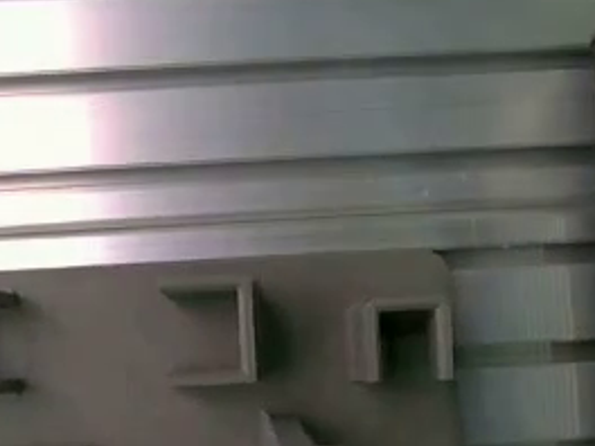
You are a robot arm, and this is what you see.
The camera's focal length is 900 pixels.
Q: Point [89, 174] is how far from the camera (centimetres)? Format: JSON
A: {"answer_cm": 36.1}
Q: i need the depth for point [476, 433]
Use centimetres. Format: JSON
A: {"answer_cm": 35.4}
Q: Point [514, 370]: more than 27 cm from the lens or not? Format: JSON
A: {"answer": true}
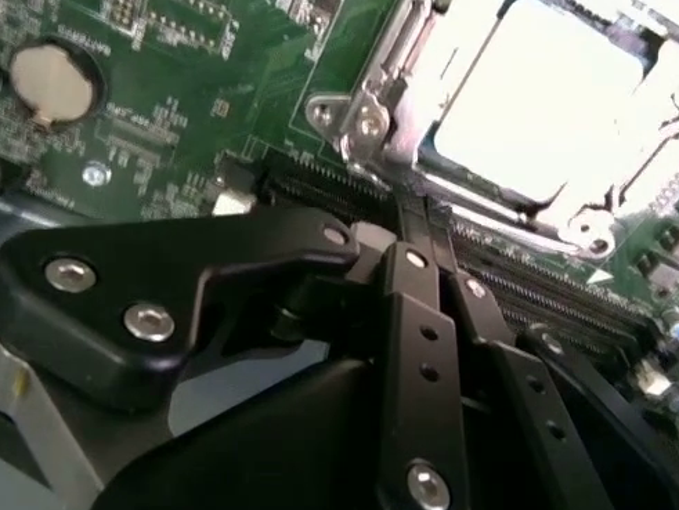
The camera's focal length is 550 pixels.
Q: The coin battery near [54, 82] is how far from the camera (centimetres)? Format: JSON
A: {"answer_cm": 14.4}
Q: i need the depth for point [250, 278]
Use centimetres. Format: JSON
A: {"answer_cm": 9.5}
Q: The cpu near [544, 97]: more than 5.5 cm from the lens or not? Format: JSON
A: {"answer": true}
